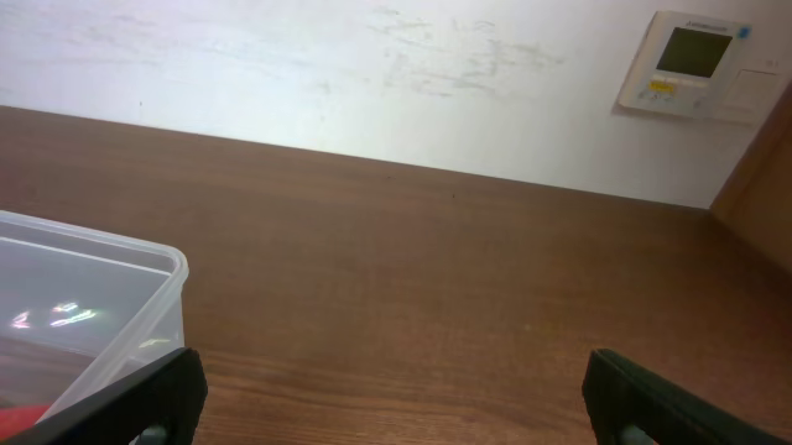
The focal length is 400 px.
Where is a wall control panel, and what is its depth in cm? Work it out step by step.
Position in the image: (693, 62)
Edge pixels: (636, 56), (735, 74)
Apparent span = √((735 − 636)² + (74 − 56)²) = 101 px
Actual span ≈ 14.4 cm
Distance from the camera = focal length × actual span ÷ apparent span = 400 × 14.4 ÷ 101 = 57.0 cm
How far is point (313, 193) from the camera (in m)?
0.506
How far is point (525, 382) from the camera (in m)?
0.309
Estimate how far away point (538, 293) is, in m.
0.405
